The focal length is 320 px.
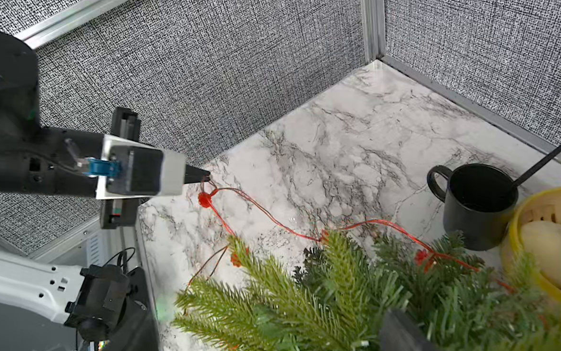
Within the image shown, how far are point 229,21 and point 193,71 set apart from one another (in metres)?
0.130

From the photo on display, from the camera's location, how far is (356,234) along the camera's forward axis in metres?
0.580

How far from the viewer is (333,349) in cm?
19.8

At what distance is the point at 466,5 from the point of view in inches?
23.47

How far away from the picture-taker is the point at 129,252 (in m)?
0.696

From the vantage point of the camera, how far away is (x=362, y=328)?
19.6cm

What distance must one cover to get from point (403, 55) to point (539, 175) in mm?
410

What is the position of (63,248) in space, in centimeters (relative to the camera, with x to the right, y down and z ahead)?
(-52.5, 16.2, 76.3)

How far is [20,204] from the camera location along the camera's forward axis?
70.3cm

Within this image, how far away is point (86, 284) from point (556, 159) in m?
0.784

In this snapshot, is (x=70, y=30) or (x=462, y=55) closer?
(x=70, y=30)

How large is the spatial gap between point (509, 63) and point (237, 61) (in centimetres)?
54.8

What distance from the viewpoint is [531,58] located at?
547 mm

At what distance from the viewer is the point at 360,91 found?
0.801 meters

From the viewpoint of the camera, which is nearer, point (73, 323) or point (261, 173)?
point (73, 323)

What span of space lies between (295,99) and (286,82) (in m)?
0.064

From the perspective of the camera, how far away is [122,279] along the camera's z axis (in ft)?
1.679

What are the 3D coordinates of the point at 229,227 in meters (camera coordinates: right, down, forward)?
(-0.106, 0.096, 0.662)

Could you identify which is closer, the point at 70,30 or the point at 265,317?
the point at 265,317

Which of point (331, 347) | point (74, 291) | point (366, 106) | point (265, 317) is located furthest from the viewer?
point (366, 106)

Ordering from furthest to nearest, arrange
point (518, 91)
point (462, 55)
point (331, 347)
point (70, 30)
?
point (462, 55)
point (518, 91)
point (70, 30)
point (331, 347)

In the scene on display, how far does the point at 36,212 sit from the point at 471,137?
3.145 feet

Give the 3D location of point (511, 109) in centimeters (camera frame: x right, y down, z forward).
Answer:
(44.8, -12.2, 63.1)
